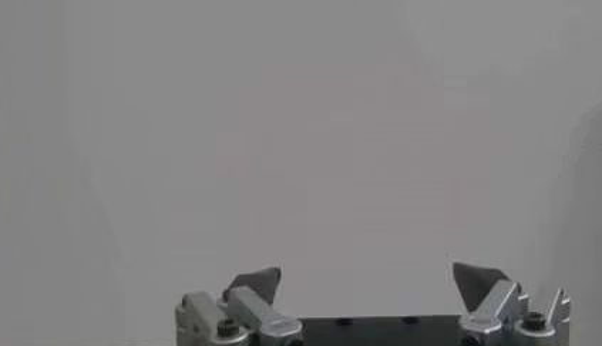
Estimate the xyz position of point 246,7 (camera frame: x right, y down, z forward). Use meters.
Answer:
(-0.075, -0.235, 0.681)

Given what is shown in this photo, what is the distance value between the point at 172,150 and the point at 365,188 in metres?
0.27

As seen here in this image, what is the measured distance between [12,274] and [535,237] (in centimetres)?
70.2

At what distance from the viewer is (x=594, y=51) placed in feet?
2.13

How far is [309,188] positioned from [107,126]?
288mm

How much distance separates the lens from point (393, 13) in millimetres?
670

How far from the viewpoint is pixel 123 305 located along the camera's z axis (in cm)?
64.0

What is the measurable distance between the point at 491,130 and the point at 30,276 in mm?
650

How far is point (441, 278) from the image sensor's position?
24.63 inches

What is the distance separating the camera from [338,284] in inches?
25.06

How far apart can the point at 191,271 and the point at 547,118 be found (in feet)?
1.78

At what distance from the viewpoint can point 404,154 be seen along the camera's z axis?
2.129 feet

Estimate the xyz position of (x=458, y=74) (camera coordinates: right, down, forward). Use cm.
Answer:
(22.9, -14.2, 65.7)

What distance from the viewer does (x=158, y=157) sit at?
665mm

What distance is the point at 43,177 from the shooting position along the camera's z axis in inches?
26.10

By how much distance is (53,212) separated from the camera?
65.7cm

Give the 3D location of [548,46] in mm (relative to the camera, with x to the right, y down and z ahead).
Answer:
(366, -188, 654)

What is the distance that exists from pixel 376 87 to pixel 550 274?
0.36 m
